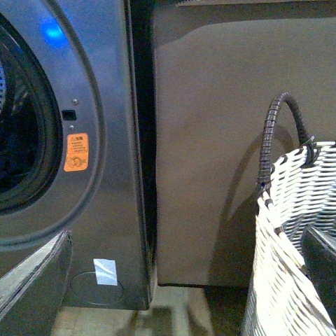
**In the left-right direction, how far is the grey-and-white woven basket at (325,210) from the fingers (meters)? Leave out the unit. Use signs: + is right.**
0.229

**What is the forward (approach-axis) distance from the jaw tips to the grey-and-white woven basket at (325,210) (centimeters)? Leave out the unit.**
23.6

